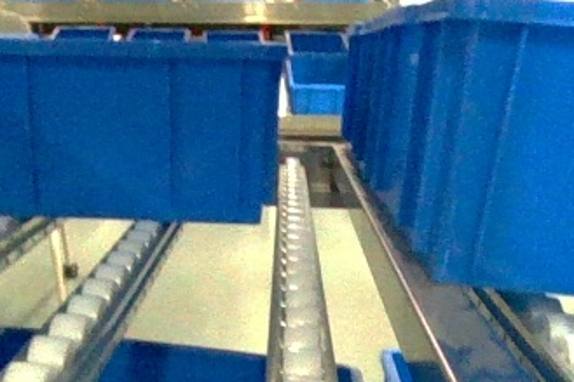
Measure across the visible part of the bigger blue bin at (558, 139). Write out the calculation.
Physical size ≈ 17.0 cm
Opposite edges: (547, 292), (569, 2)
Apparent size = √((569 − 547)² + (292 − 2)²) = 291 px
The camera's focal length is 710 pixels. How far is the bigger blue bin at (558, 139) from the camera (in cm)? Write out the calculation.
Distance = focal length × physical size ÷ apparent size = 710 × 17.0 ÷ 291 = 41.5 cm
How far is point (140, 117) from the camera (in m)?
0.668
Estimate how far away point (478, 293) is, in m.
0.459
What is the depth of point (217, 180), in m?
0.678
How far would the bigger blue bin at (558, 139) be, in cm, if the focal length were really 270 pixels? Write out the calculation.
Distance = focal length × physical size ÷ apparent size = 270 × 17.0 ÷ 291 = 15.8 cm
